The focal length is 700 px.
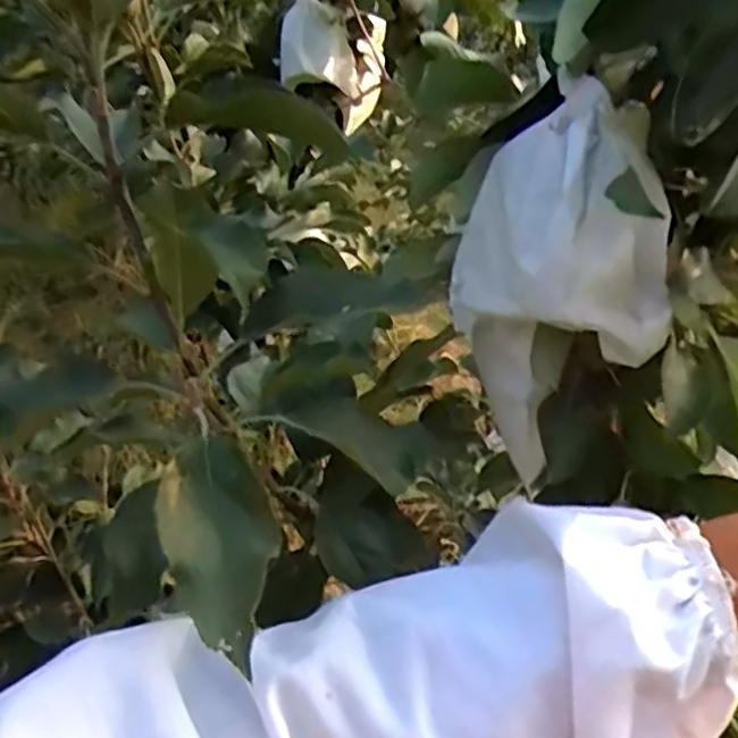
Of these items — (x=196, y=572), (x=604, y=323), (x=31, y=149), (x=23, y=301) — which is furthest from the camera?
(x=23, y=301)

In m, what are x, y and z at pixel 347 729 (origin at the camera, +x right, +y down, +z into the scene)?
(-0.007, 0.124, 0.242)

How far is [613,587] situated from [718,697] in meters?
0.060

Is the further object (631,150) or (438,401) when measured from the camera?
(438,401)

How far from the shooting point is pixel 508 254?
336 millimetres

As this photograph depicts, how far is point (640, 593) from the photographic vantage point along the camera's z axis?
239 millimetres

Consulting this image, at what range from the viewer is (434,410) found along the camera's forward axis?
0.441 meters

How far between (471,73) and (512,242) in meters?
0.087

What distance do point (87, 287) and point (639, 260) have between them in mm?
1918

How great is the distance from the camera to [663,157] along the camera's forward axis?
0.313m

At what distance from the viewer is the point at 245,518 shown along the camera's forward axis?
0.786 ft

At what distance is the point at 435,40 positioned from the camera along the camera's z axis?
1.136 feet

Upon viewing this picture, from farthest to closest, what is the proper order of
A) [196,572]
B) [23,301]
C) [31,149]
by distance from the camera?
[23,301] > [31,149] > [196,572]

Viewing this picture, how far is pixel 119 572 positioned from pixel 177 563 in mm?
74

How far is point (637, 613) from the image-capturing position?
0.234m

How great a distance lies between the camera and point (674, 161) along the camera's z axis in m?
0.319

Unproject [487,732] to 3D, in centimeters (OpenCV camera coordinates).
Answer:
(4.1, 12.5, 24.2)

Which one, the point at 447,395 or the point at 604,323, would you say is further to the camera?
the point at 447,395

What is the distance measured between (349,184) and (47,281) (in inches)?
75.26

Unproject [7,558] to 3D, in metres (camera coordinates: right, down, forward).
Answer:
(-0.301, 0.157, 0.587)

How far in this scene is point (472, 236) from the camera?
14.58 inches

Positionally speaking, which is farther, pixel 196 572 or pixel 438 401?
pixel 438 401

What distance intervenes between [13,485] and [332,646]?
49.2 cm
